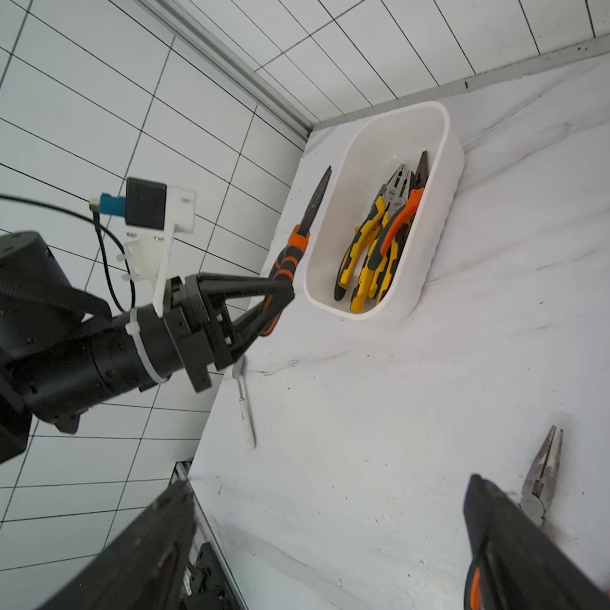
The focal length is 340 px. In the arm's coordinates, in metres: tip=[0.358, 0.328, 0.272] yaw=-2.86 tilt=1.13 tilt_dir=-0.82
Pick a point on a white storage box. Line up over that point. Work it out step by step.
White storage box: at (411, 130)
Spot straight below the gripper: (567, 498)
Offset right in the image ≈ -0.058 m
Offset up in the image ≈ 0.393 m
Image right, in the arm's axes = (cos(yaw), sin(yaw)) = (cos(-2.86), sin(-2.86)) = (-0.961, -0.278)
Image up, in the arm's axes = (-sin(yaw), cos(yaw)) = (0.278, -0.961)
Move = offset right * image right + offset up * image up = -0.058 * (-0.961, -0.278) + 0.393 * (0.278, -0.961) = (0.165, -0.362) m
Target = tip + move = (0.358, 0.328) + (0.165, -0.362) = (0.523, -0.034) m
Length of the move = sqrt(0.165^2 + (-0.362)^2) = 0.398 m
Lined up before moving (within 0.02 m)? 0.398 >= 0.02, so no
